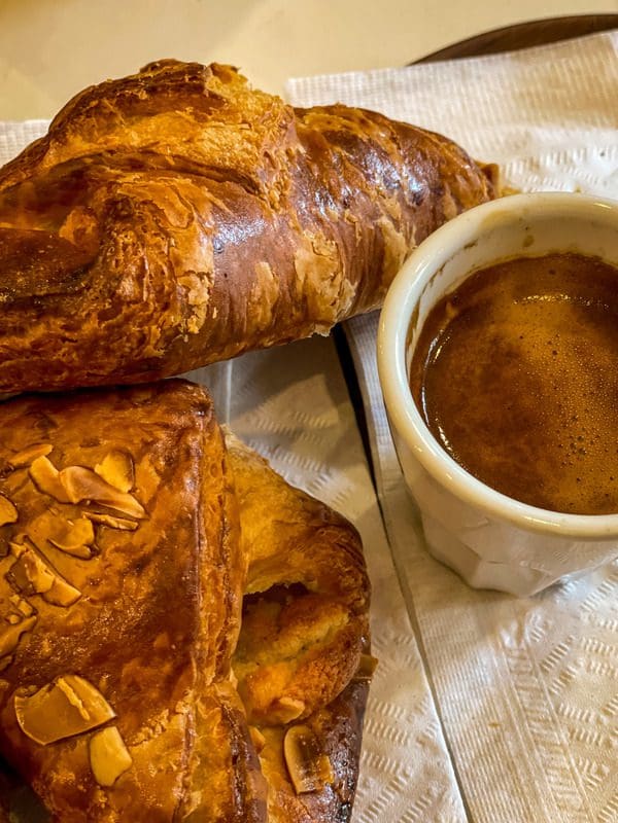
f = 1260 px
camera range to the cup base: 29.4 centimetres
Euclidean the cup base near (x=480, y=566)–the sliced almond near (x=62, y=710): 10.4 centimetres
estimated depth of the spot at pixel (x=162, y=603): 25.1 centimetres
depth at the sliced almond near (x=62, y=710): 24.5 centimetres
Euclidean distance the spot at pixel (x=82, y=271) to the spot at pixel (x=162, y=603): 7.0 centimetres
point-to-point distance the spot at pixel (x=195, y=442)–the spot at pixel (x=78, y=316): 3.6 centimetres
